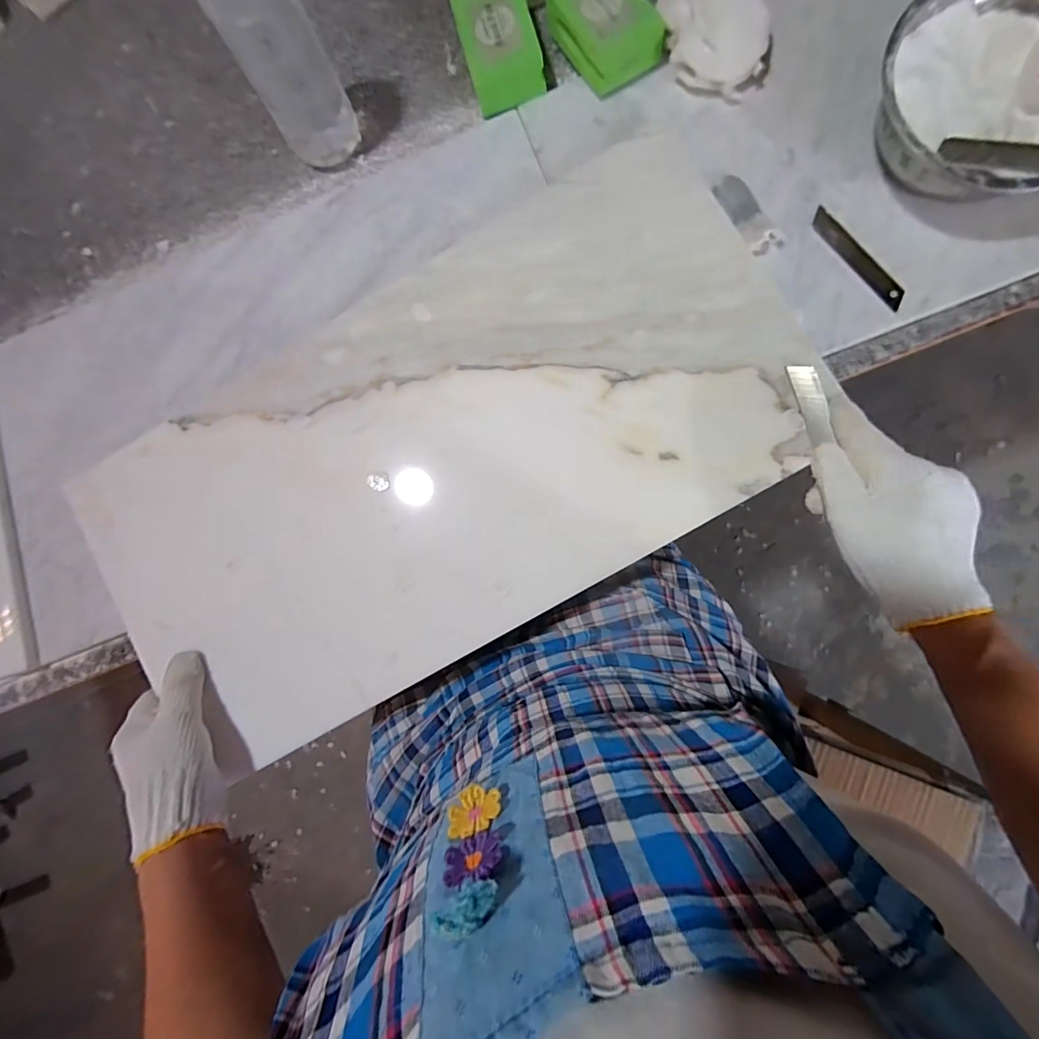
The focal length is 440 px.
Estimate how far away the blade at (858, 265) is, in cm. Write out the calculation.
Opposite edges: (814, 214), (901, 303)
Physical size ≈ 9.9 cm
Apparent size = √((901 - 814)² + (303 - 214)²) = 124 px
Depth = focal length × physical size / apparent size = 440 × 9.9 / 124 = 35.1 cm
